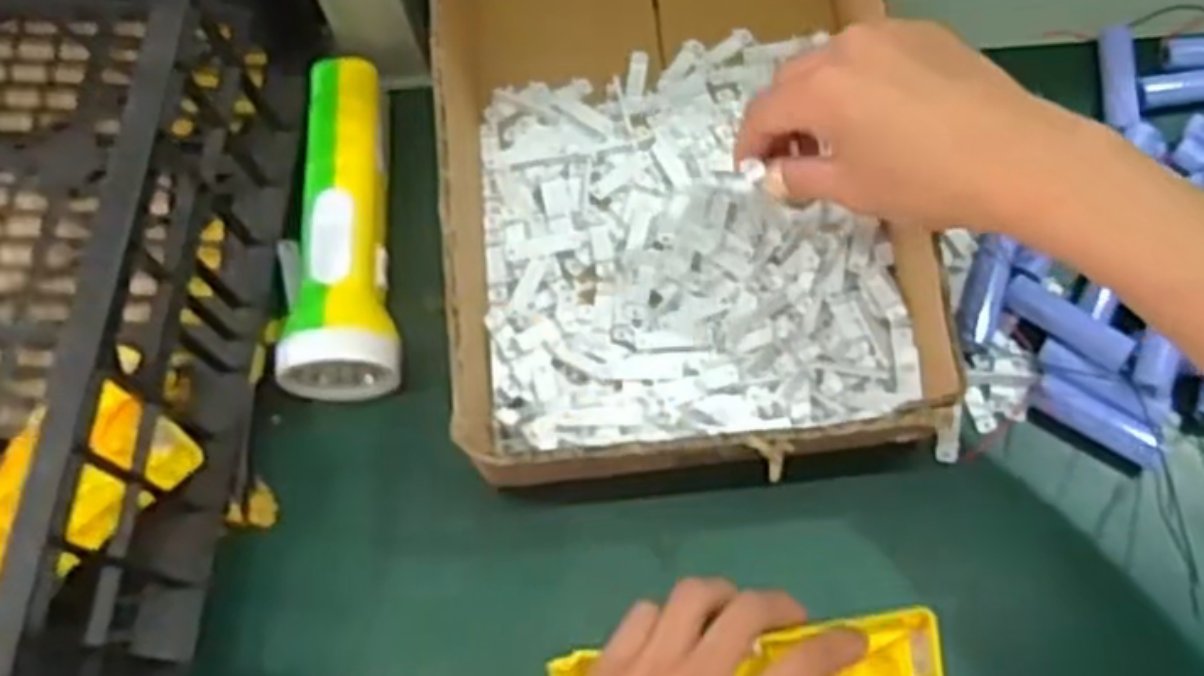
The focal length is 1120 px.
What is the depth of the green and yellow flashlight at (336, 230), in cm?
54.4
